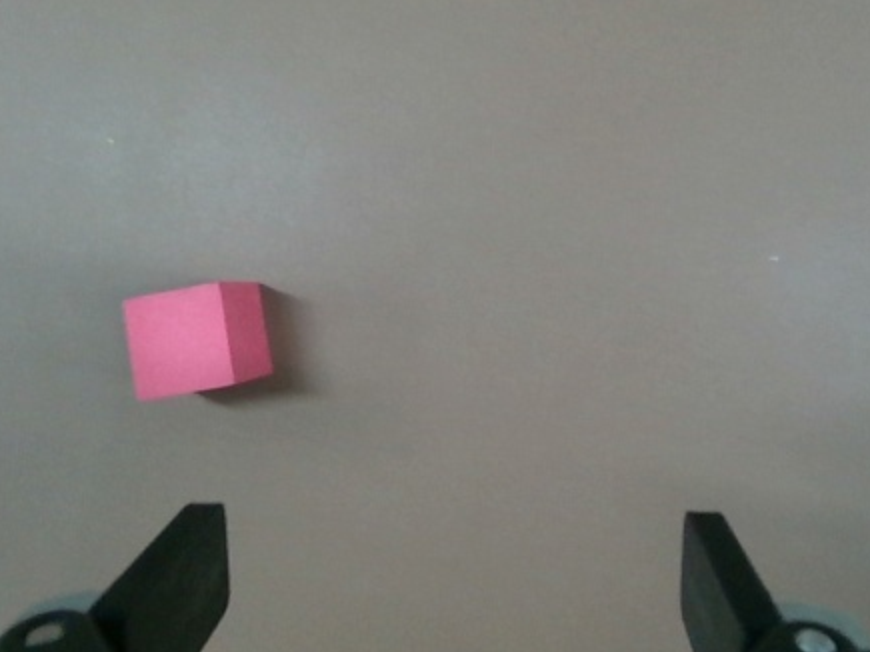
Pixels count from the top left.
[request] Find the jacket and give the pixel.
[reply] Not in view.
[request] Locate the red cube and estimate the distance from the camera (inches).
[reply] (197, 341), 17.3 inches
